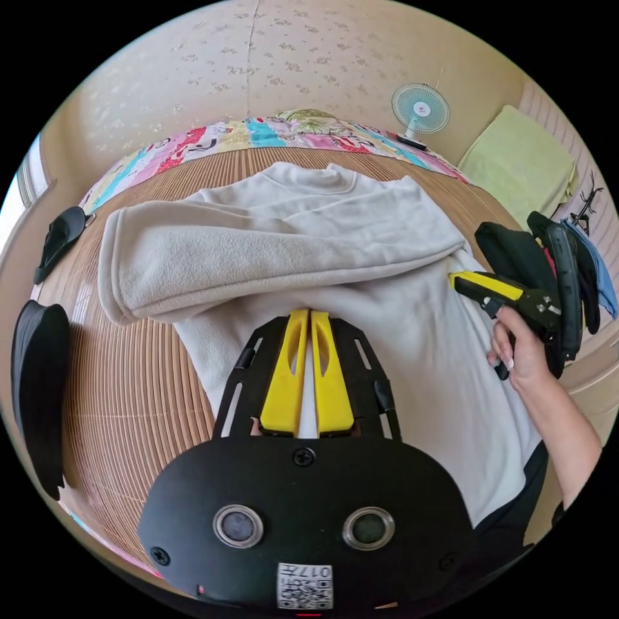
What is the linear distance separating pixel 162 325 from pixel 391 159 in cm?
78.0

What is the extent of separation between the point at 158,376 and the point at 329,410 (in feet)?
0.497

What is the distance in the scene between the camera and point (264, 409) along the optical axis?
0.064 metres

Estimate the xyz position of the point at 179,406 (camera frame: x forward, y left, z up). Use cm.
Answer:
(11.3, 10.8, -7.3)

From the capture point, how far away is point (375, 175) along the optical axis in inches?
14.16

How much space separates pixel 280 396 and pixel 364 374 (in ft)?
0.128

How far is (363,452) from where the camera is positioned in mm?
46

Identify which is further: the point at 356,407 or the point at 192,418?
the point at 192,418

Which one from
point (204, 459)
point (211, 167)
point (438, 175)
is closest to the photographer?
point (204, 459)

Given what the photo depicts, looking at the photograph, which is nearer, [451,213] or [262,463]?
[262,463]

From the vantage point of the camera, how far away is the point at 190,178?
272mm

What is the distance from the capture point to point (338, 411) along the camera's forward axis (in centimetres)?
6.6

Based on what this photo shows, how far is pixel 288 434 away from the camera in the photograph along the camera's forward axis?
0.191ft

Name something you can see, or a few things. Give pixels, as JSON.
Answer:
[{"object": "white long sleeve", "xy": [361, 258]}, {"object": "ribbed bamboo mat", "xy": [136, 387]}]

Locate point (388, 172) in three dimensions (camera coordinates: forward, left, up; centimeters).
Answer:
(38.9, -21.1, 40.0)

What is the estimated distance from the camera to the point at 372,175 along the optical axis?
359mm

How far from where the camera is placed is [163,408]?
10.9 centimetres
